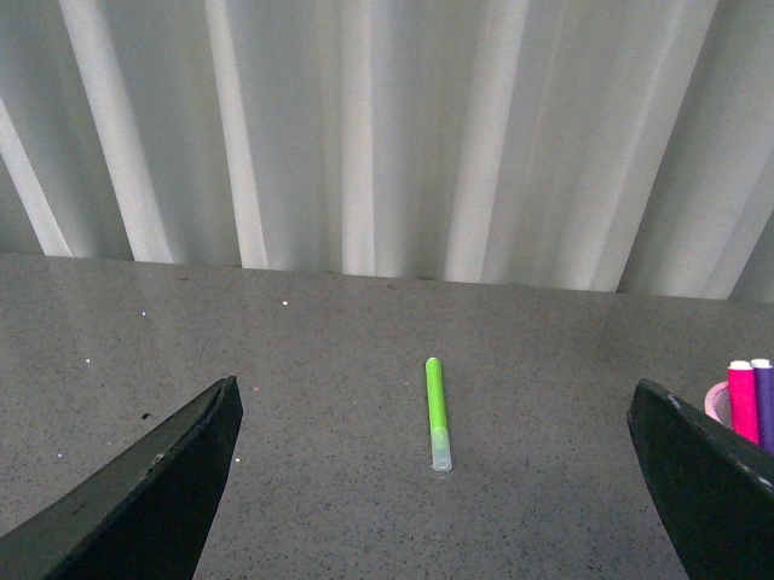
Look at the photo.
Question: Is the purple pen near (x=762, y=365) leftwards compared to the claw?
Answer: nope

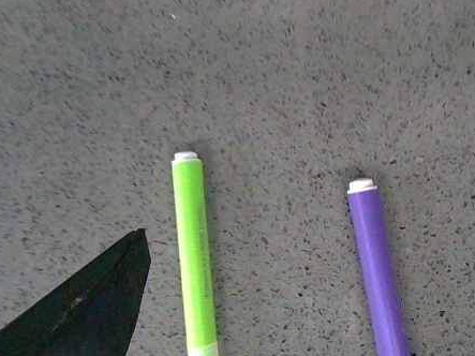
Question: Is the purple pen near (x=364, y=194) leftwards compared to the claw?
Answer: nope

